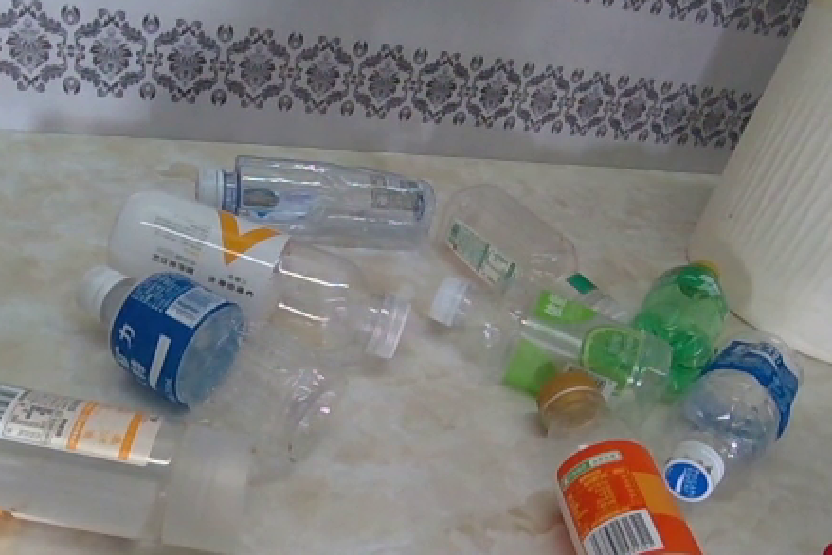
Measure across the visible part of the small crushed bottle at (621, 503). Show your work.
True size ≈ 5.4 cm
Edges: (567, 528), (662, 485)
Size in pixels = √((662 − 567)² + (528 − 485)²) = 104 px
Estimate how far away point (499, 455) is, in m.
0.460
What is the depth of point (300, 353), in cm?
47.7
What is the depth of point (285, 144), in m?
0.697
